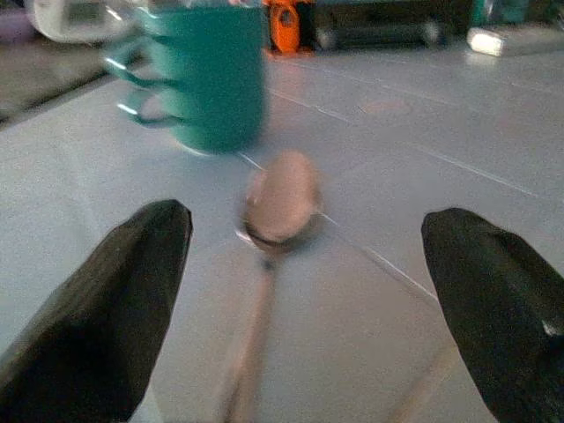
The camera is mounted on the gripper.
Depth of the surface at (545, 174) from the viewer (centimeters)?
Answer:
22.1 centimeters
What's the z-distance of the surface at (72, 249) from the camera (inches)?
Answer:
7.0 inches
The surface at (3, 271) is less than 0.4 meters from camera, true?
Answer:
Yep
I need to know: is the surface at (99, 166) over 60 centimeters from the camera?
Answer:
Nope
